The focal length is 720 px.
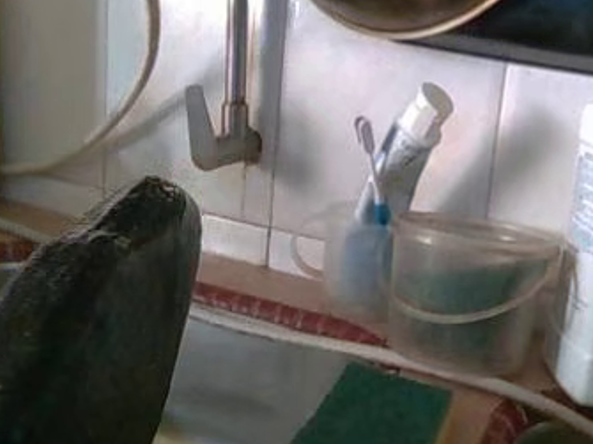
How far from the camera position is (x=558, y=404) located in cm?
44.6

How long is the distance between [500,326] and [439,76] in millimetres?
209

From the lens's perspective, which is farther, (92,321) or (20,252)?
(20,252)

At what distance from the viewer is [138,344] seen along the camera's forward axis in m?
0.080

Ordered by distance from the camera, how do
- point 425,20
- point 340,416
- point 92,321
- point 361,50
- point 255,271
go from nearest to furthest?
point 92,321 → point 340,416 → point 425,20 → point 361,50 → point 255,271

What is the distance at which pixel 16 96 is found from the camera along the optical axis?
765 mm

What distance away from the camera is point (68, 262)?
7.4 centimetres

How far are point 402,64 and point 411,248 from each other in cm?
17.4

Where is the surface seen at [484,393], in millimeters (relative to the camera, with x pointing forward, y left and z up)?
(461, -123, -112)

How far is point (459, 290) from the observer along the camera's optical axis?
452 mm

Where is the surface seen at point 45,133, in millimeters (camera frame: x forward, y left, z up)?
(759, 257, 93)

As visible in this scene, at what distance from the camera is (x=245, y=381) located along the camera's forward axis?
0.588 m

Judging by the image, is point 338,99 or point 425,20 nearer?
point 425,20

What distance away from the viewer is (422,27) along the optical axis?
504 millimetres

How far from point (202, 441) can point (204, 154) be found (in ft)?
0.799

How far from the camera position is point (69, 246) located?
3.03 inches

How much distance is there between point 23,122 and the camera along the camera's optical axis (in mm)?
769

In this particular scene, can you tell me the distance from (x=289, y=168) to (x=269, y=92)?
0.069 metres

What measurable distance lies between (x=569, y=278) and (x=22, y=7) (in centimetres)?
59.3

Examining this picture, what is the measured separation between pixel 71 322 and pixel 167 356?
0.080 feet

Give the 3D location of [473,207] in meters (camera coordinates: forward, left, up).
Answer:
(0.564, -0.144, 0.012)

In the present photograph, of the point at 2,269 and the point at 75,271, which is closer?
the point at 75,271

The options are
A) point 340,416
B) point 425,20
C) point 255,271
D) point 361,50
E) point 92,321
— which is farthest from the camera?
point 255,271
